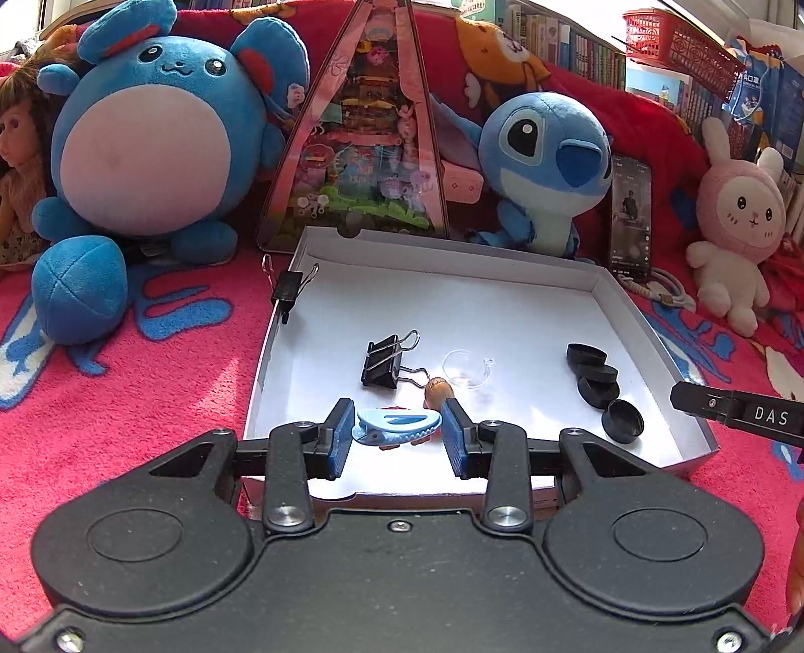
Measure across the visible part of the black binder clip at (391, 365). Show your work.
Real span ~ 3.2 cm
Opposite edges: (385, 338), (396, 386)
Apparent span = sqrt((396 - 385)**2 + (386 - 338)**2) = 49 px
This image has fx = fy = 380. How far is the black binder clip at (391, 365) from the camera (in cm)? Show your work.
Depth = focal length * real span / apparent span = 380 * 3.2 / 49 = 24.8 cm
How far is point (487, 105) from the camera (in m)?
0.36
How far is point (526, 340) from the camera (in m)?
0.29
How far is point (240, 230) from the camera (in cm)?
32.3
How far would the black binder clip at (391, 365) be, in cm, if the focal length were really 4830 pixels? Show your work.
Depth = focal length * real span / apparent span = 4830 * 3.2 / 49 = 315.4 cm
